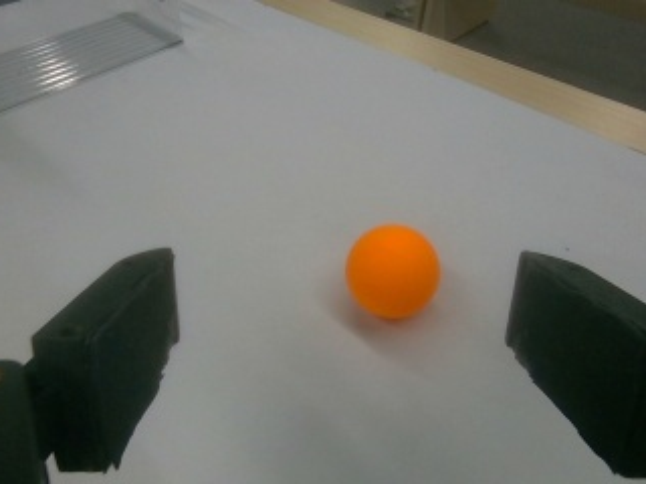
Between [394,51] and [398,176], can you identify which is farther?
[394,51]

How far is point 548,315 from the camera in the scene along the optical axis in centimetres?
8.5

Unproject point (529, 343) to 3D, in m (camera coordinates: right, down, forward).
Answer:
(0.042, 0.021, 0.091)

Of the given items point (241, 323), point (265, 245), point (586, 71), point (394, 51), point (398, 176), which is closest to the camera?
point (241, 323)

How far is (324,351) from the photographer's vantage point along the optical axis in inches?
7.58

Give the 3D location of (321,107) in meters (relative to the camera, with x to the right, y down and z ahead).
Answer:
(-0.001, -0.098, 0.319)

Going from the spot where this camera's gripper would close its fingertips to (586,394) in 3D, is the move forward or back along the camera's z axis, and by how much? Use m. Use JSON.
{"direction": "back", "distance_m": 0.035}

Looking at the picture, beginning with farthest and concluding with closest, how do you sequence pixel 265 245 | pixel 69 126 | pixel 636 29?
pixel 636 29, pixel 69 126, pixel 265 245

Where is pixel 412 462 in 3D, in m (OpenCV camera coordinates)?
(0.033, 0.082, 0.164)

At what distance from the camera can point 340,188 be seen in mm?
262

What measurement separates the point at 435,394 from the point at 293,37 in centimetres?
33.4

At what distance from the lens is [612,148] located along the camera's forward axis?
298 mm

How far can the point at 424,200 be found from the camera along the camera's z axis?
0.26 m

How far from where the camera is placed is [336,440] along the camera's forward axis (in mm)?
168

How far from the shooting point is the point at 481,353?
0.20 m

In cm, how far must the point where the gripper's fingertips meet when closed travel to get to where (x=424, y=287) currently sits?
8.0

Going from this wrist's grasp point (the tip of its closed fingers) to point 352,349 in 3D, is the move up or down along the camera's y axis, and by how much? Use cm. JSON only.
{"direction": "down", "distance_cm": 4.1}

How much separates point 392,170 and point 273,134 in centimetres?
8.5

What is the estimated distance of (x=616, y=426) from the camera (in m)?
0.07

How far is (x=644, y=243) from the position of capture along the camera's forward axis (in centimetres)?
24.2

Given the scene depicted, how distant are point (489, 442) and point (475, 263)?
89 mm

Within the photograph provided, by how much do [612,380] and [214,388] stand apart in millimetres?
146

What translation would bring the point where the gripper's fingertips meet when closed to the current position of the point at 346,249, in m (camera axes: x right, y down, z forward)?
(0.009, -0.003, 0.119)

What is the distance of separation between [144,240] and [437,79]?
0.26m

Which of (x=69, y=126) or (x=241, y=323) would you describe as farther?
(x=69, y=126)

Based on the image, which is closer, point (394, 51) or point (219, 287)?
point (219, 287)

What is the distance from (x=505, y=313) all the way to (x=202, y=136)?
0.21 meters
